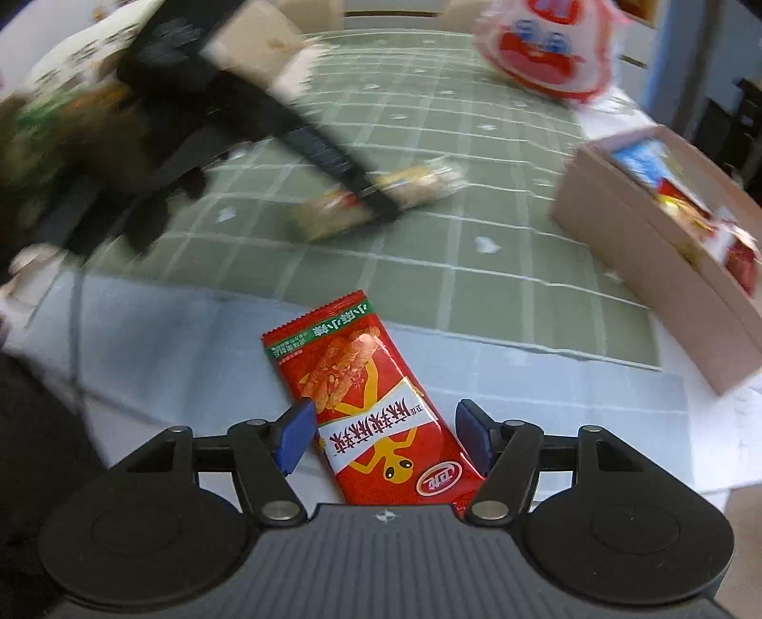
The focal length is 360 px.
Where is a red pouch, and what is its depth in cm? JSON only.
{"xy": [385, 439], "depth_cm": 15.4}
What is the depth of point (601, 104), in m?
0.403
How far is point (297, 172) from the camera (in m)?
0.288
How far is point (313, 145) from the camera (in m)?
0.138
